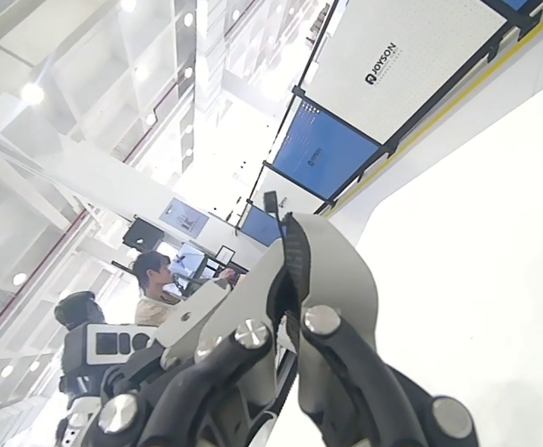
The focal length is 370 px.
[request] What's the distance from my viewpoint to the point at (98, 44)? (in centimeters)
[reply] That's 603.3 centimeters.
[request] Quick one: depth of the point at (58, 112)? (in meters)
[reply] Close to 5.935 meters.
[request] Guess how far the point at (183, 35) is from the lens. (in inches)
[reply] It's 295.5 inches away.
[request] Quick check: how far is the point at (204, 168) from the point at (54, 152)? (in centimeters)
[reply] Somewhere around 310.7 centimeters.
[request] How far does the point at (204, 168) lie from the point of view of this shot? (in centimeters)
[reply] About 785.9 centimeters.
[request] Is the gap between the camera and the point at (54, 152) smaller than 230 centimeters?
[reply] No.
